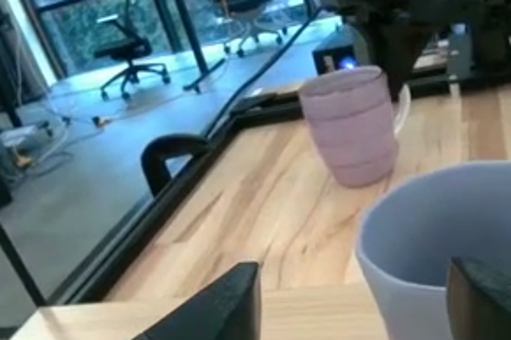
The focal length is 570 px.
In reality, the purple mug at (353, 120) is 9.8 cm wide.
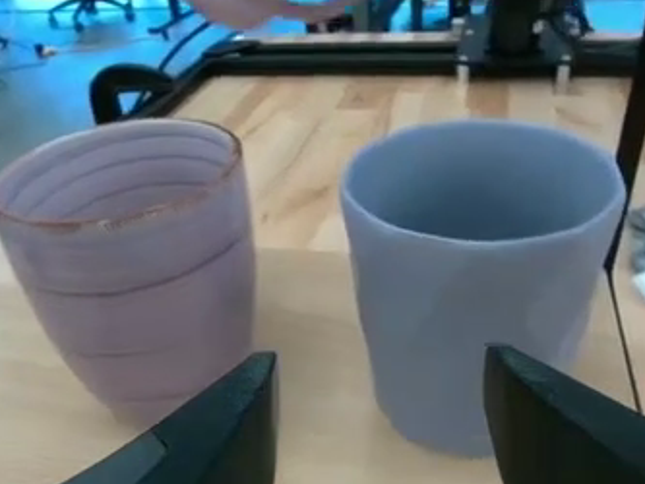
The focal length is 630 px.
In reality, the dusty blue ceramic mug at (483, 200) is 7.8 cm wide.
